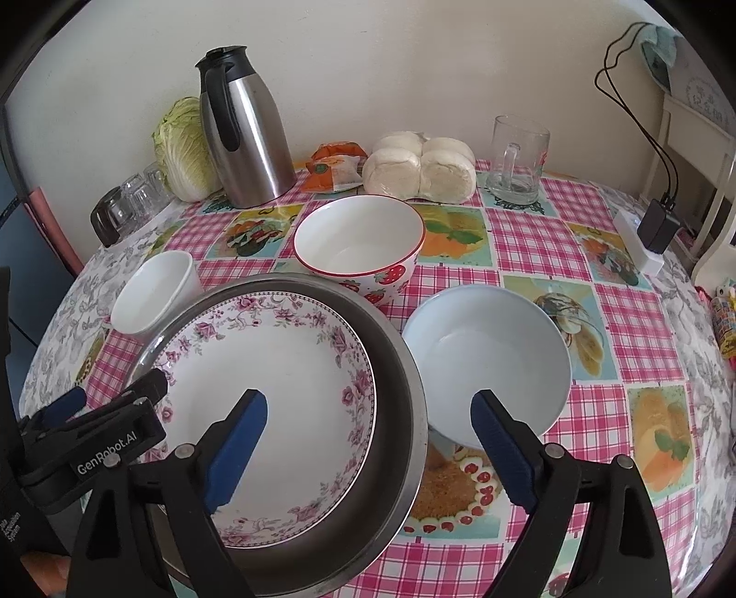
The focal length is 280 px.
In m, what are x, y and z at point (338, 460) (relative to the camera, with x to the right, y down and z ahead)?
(-0.016, 0.083, 0.147)

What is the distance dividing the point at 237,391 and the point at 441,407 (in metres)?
0.146

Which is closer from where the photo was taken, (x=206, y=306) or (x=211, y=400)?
(x=211, y=400)

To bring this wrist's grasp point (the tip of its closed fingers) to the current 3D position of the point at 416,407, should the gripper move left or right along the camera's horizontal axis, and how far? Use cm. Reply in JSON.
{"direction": "right", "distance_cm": 2.4}

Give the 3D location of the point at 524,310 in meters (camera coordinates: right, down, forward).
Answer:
(0.111, -0.004, 0.177)

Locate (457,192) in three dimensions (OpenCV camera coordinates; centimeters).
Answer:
(11.6, -15.8, 32.3)

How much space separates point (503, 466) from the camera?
0.075 m

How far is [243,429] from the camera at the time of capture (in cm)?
8.4

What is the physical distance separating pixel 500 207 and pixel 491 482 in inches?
13.23

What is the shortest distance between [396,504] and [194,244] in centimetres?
42.1

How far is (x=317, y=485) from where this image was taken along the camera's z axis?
14.0cm

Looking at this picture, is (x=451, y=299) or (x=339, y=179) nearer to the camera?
(x=451, y=299)

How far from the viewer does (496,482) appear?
15.6cm

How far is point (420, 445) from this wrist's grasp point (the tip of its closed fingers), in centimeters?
3.6

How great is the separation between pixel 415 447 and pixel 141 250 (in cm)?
55.4

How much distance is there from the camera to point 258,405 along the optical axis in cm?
9.9

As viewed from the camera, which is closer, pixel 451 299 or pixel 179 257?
pixel 451 299

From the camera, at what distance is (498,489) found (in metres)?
0.152

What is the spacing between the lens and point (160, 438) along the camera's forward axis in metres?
0.093

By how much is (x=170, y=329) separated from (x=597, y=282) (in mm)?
436

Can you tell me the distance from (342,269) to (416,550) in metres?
0.260

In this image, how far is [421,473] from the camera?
0.117 metres

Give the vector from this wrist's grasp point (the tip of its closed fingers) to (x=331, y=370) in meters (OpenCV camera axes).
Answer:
(-0.025, 0.000, 0.055)

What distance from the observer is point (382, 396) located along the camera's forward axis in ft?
0.490

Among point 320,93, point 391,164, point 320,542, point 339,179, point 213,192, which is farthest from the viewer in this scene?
point 213,192

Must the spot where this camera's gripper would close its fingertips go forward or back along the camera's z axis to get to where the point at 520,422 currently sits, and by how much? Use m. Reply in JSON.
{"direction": "back", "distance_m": 0.049}

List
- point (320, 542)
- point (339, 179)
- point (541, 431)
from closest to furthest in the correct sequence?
point (320, 542) < point (541, 431) < point (339, 179)
